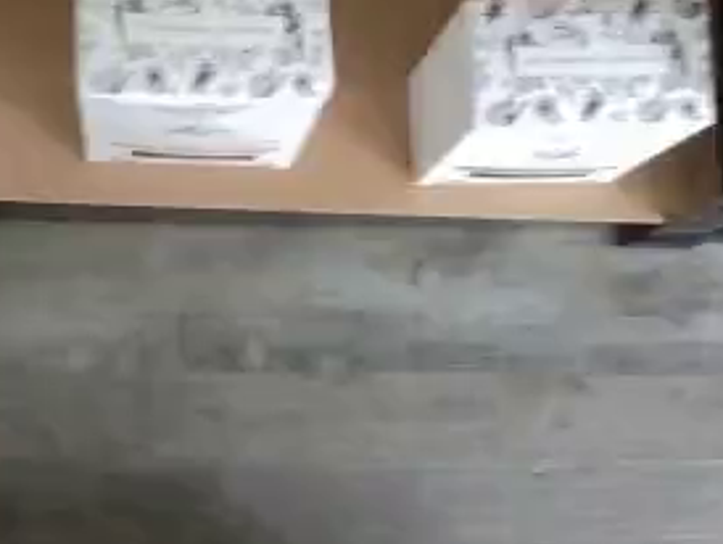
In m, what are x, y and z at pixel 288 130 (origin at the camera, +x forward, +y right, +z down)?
(0.844, -0.039, -0.075)

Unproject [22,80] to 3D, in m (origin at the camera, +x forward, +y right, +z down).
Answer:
(0.936, -0.200, -0.113)

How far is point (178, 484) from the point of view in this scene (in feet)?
3.236

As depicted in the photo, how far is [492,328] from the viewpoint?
102.6 cm

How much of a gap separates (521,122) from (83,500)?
0.385 metres

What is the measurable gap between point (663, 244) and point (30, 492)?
0.437m

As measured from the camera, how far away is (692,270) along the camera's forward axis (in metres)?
1.051

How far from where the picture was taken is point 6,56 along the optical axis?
93.7cm

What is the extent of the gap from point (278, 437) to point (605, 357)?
219 mm

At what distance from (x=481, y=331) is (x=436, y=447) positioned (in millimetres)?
80

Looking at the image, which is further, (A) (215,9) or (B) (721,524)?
(B) (721,524)

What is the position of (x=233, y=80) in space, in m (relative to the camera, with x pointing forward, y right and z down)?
(0.761, -0.061, -0.092)

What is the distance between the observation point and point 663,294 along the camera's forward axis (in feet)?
3.430

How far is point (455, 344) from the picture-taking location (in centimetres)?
102.1

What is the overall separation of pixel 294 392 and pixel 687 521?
0.266 m

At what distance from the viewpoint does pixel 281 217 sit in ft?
3.343

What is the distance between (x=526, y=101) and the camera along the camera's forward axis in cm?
78.0

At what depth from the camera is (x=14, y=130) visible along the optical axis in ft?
3.056

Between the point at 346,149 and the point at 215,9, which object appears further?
the point at 346,149

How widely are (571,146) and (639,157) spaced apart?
0.068 m
